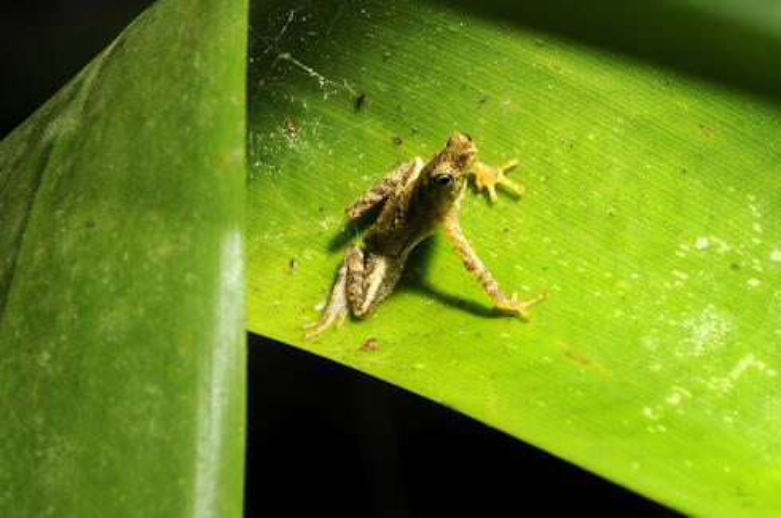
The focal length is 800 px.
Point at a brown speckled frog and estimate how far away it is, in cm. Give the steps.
Position in the image: (412, 225)
Endpoints: (306, 333), (517, 161)
Span in the image = sqrt((517 - 306)^2 + (333 - 161)^2) = 272 px
Physical span: about 3.0 cm
Distance from the camera = focal length * physical span / span in the image = 800 * 3.0 / 272 = 8.8 cm
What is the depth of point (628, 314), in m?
0.07
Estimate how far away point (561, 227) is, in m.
0.08
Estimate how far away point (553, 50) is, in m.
0.07
